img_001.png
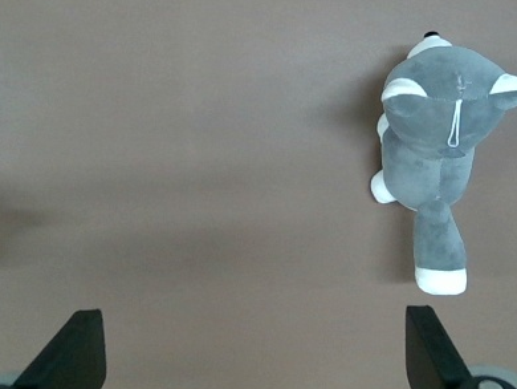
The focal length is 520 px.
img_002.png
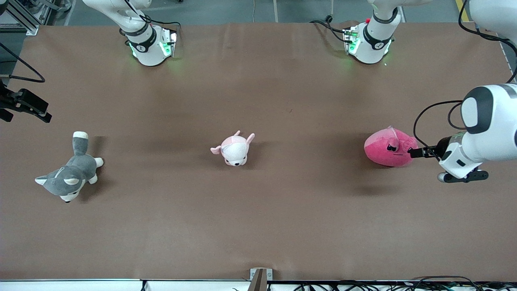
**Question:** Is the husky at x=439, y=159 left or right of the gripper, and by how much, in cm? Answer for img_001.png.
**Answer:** right 16.8

